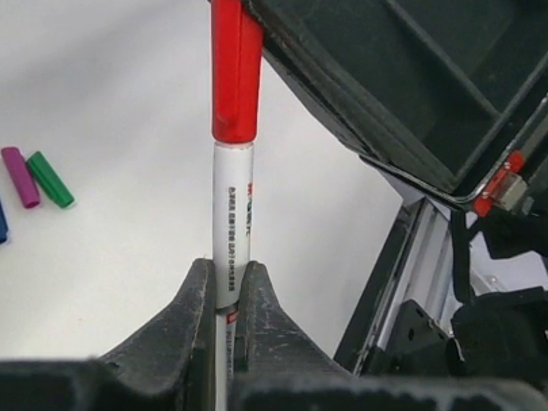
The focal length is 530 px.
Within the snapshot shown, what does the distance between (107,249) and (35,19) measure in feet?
0.680

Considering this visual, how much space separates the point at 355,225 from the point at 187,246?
226 mm

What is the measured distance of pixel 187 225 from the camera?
415 millimetres

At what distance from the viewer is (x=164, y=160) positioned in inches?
17.11

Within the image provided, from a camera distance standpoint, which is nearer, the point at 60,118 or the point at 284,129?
the point at 60,118

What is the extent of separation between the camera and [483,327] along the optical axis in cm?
39.0

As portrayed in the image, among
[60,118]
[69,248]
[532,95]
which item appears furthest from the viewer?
[60,118]

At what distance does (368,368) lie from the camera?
0.463 meters

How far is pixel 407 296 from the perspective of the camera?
56.0cm

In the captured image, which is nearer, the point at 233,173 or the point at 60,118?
the point at 233,173

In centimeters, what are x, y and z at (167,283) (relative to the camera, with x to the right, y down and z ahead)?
(-7.6, 5.5, 37.4)

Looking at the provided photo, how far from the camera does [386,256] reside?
0.579 metres

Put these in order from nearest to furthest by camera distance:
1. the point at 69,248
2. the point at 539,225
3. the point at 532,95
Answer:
the point at 532,95 → the point at 539,225 → the point at 69,248

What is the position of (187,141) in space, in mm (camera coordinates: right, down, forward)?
(-76, -56, 464)

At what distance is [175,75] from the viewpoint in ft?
1.639

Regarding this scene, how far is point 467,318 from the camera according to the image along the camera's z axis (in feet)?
1.318

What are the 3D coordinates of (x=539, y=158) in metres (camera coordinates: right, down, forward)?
(0.074, -0.013, 0.150)

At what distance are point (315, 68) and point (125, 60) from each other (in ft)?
1.257

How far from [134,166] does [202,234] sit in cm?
7.5

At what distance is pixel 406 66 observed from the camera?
13.4 cm

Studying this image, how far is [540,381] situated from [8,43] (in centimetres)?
44.8

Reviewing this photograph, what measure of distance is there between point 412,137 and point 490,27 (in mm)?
40
